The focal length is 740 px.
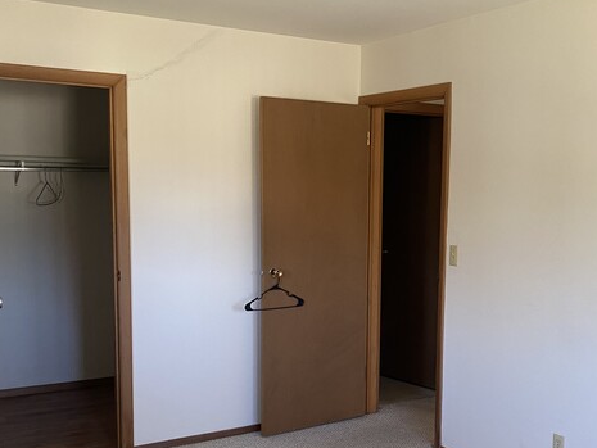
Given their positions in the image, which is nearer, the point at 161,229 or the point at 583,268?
the point at 583,268

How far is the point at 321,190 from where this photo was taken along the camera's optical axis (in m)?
4.30

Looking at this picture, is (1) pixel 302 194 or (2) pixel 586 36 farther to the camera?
(1) pixel 302 194

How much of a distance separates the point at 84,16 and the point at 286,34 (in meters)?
1.10

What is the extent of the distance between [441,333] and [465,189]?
0.79 meters

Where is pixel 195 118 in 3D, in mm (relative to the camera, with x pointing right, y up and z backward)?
(-545, 559, -4052)

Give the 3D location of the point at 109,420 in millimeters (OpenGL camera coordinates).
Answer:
(-1152, -1204, -4519)

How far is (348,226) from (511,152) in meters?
1.26

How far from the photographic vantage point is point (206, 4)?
3603 millimetres

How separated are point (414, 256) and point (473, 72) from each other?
6.23 ft

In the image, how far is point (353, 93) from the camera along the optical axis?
4.56 meters

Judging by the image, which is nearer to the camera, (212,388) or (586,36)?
(586,36)

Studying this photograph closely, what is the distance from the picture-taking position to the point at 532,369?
130 inches

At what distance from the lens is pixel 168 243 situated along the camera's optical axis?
13.1ft

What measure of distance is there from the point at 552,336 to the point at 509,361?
1.02 ft

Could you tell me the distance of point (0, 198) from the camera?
5056mm

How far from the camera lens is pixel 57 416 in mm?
4605

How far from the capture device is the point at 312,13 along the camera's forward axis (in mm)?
3710

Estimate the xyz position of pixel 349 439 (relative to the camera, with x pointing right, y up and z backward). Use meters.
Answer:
(0.29, -1.24, -4.13)

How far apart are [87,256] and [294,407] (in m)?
1.97

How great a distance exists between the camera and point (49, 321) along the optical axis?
17.1 feet
